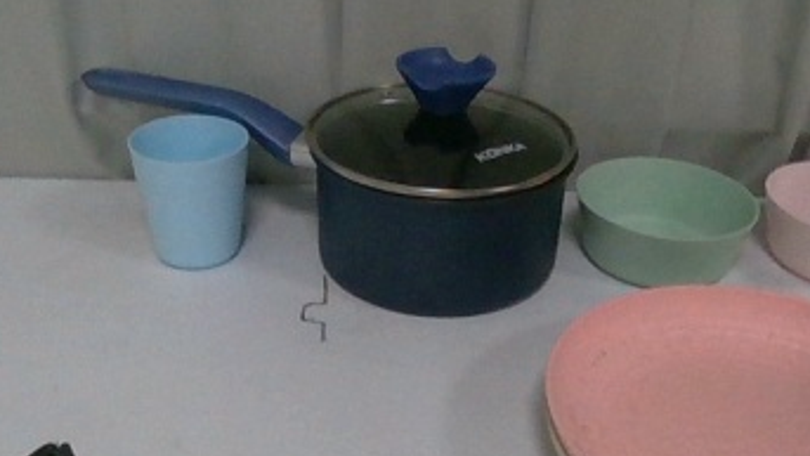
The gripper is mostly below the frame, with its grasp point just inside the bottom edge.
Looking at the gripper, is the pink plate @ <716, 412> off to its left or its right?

Easy: right.

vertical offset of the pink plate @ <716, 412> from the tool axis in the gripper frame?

Shift 0.246m down.

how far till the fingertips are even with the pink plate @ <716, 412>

Close to 0.305m.

